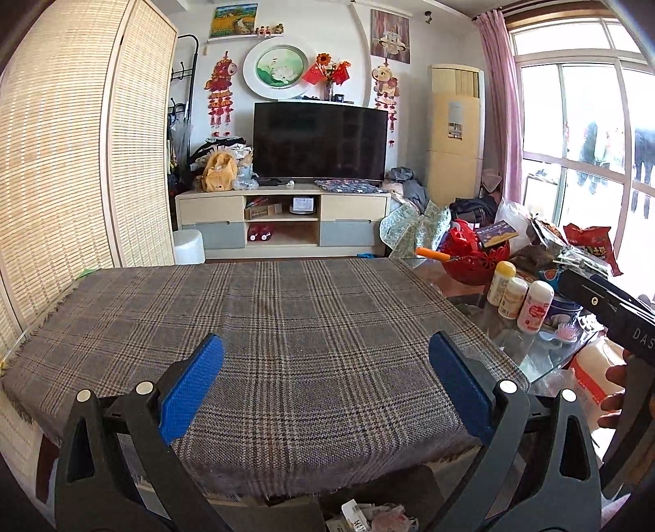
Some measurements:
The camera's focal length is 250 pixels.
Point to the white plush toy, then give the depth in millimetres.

white plush toy not visible

